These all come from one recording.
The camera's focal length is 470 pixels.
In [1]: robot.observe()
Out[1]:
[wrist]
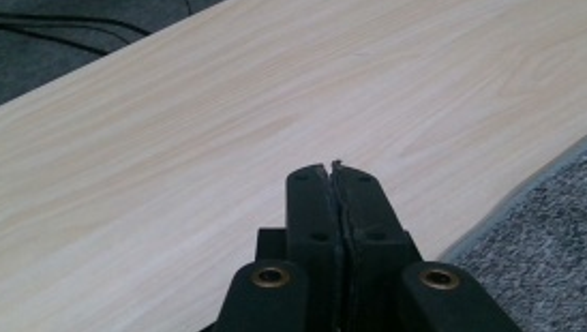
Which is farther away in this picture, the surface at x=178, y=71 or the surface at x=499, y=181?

The surface at x=178, y=71.

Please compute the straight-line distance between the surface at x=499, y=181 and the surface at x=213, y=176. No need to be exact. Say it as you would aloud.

Sixteen centimetres.

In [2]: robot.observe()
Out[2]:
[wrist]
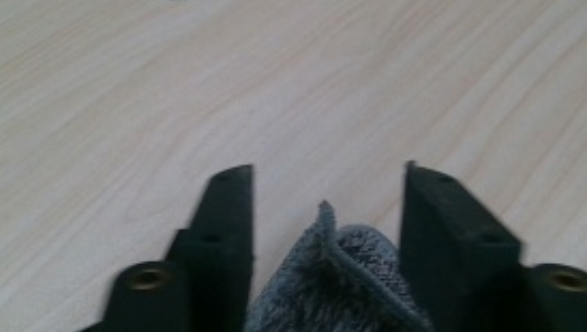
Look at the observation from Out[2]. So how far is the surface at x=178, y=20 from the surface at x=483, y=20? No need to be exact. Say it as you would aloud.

Thirteen centimetres.

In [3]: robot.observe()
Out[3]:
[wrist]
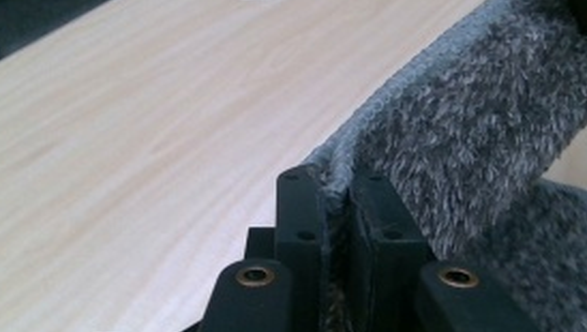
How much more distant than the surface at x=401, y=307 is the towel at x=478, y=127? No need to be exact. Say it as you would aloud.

Three centimetres.

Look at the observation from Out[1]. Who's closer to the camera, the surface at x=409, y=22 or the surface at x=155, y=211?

The surface at x=155, y=211.

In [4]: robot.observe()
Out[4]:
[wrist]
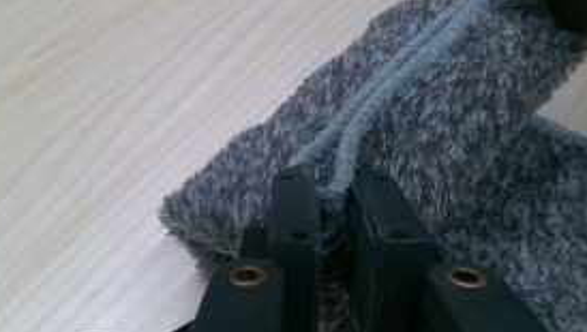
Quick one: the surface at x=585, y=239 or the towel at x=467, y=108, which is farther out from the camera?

The surface at x=585, y=239.

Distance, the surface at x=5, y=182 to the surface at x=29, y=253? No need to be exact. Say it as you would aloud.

Four centimetres.

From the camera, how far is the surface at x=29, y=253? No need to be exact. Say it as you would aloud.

Eighteen centimetres.

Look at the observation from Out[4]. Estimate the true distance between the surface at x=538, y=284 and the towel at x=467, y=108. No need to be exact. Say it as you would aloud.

Nine centimetres.

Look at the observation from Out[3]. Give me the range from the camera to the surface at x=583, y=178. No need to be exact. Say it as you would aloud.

Twenty-three centimetres.

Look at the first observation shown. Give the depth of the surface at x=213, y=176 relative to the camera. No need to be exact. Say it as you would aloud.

Twenty-six centimetres.

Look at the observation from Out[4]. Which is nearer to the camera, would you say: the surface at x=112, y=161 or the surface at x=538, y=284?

The surface at x=538, y=284.

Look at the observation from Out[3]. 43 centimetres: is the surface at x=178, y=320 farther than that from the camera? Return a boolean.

False

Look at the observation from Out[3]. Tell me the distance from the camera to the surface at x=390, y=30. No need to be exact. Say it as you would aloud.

Thirty-three centimetres.

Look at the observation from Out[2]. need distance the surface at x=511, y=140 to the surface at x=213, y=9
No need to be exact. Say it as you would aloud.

Fourteen centimetres.

